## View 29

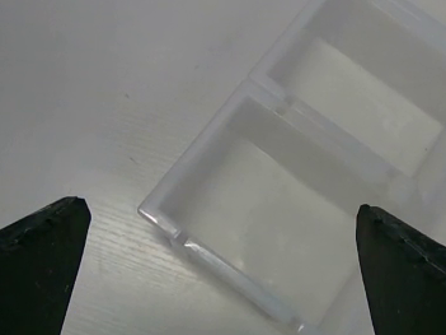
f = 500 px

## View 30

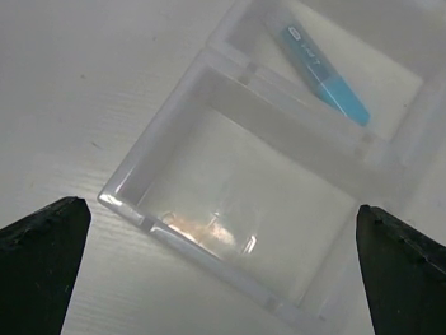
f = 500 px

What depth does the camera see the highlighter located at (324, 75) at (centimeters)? Around 38.9 cm.
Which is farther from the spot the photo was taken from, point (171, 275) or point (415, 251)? Point (171, 275).
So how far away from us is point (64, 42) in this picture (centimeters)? Around 39.7 cm.
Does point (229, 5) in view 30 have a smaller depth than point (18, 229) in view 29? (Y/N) N.
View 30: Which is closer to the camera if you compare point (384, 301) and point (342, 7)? Point (384, 301).
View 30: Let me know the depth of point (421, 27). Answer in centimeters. Around 35.8 cm.
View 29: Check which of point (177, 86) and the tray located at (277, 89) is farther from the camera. Point (177, 86).
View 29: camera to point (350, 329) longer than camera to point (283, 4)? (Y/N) N.
